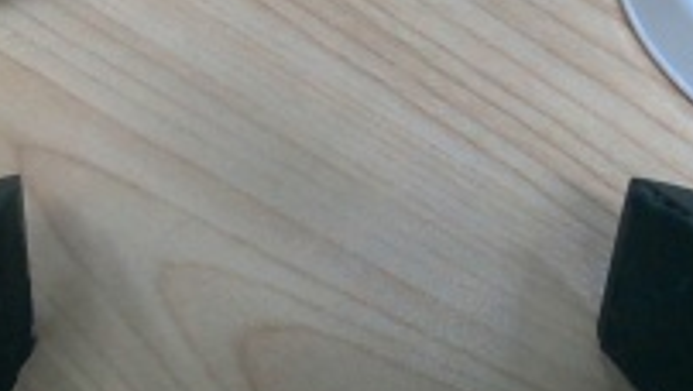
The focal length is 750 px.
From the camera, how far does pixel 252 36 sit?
0.124 metres

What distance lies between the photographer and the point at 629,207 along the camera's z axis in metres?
0.091

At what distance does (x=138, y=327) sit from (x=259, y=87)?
0.142ft

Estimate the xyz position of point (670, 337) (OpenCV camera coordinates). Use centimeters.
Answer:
(3.4, 1.5, 8.4)

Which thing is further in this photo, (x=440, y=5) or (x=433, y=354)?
(x=440, y=5)

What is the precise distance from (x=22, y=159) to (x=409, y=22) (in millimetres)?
68

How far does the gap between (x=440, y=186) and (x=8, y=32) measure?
7.6 cm

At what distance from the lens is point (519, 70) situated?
12.6 cm

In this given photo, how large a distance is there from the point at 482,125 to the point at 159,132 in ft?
0.166

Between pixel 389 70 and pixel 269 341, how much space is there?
49 mm

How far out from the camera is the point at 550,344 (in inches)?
4.14

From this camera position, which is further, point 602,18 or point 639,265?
point 602,18

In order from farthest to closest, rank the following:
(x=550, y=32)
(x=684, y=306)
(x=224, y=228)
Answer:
(x=550, y=32)
(x=224, y=228)
(x=684, y=306)

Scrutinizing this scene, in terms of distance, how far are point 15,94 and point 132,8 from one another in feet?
0.082

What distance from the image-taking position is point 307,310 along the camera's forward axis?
0.103 m

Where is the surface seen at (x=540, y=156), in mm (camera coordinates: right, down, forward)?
(29, -6, 119)

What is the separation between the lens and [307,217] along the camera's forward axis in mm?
110

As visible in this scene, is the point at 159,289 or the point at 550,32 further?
the point at 550,32

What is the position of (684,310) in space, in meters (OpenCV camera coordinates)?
(0.034, 0.012, 0.083)

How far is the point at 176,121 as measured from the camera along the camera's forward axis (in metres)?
0.115

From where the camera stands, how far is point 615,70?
12.9cm

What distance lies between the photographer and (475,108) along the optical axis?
0.400 feet

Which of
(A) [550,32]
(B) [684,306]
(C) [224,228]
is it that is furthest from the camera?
(A) [550,32]
